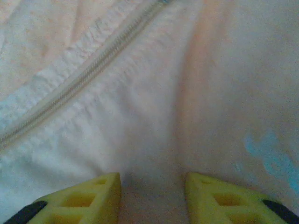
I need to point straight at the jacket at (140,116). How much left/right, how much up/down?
left by 0.7 centimetres / up by 2.7 centimetres
